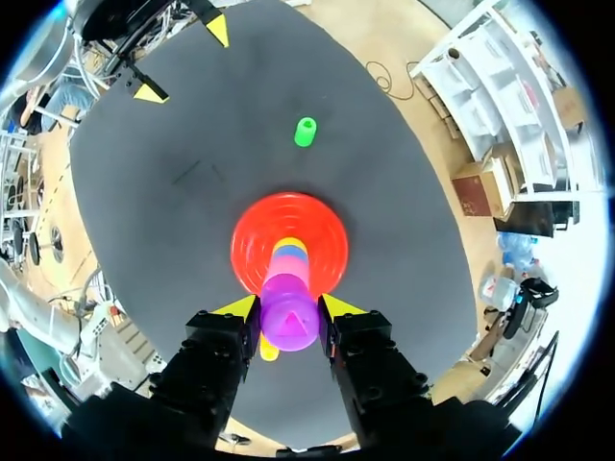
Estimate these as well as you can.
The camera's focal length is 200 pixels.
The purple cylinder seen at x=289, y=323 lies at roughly 3.8 inches from the camera.
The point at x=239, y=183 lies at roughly 11.4 inches from the camera.
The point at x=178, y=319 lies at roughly 11.6 inches from the camera.
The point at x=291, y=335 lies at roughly 3.8 inches from the camera.
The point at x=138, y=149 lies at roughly 10.6 inches from the camera.
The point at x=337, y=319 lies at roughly 3.3 inches from the camera.
